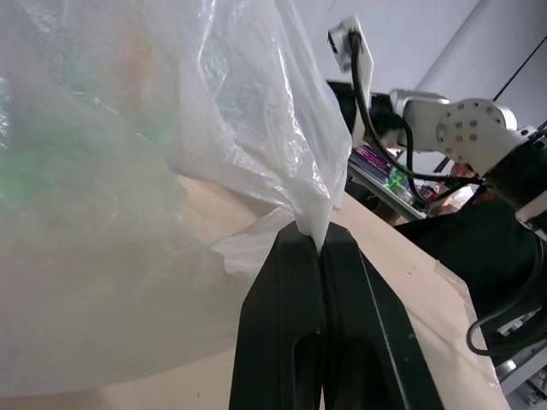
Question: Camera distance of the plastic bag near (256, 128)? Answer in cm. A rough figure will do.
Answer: The plastic bag near (256, 128) sits about 9 cm away.

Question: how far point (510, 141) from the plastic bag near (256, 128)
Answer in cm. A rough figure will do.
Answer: About 27 cm.

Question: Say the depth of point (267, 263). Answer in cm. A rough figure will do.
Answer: Approximately 7 cm.

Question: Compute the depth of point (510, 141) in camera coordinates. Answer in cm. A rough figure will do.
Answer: Its depth is about 27 cm.

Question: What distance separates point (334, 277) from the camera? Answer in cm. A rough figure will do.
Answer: Close to 7 cm.

